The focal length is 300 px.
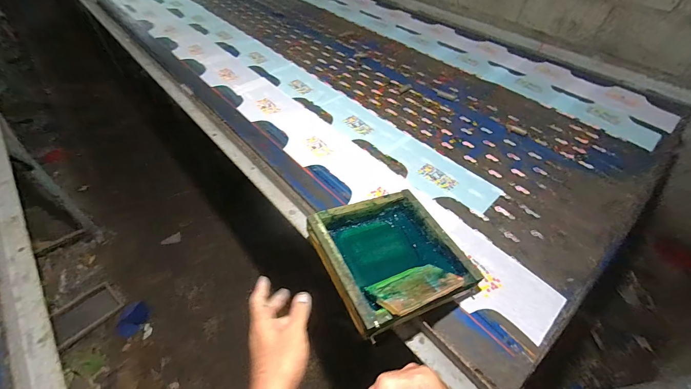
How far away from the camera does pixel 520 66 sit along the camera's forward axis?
1.158 meters

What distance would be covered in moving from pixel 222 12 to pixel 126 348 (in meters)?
1.741

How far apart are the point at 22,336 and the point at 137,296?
1208 millimetres

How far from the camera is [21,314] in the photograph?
558 mm

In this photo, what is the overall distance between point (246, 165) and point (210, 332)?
3.668 feet

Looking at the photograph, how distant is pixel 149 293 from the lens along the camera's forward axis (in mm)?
1589

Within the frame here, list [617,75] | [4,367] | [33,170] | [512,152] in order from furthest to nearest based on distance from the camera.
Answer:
[33,170] → [617,75] → [512,152] → [4,367]

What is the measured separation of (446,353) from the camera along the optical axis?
513 millimetres

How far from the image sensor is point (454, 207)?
0.727 metres

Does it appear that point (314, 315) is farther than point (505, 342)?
Yes

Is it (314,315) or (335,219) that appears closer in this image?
(335,219)

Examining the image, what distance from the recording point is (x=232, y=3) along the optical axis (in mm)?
1673

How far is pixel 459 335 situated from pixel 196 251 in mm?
1678

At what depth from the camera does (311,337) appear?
5.866ft

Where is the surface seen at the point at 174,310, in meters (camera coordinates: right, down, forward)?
(-0.889, 0.604, 1.545)

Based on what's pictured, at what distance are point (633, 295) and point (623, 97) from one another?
1188 mm

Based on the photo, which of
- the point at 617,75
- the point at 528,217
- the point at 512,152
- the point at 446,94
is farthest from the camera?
the point at 617,75

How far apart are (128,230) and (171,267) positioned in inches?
16.39

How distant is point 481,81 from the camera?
43.85 inches

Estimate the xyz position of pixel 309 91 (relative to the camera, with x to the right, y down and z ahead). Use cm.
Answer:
(-12.5, -36.0, 104.1)

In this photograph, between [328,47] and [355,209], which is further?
[328,47]

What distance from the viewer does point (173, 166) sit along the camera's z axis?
2.012m

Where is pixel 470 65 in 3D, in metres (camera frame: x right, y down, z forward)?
(0.516, -0.530, 1.222)
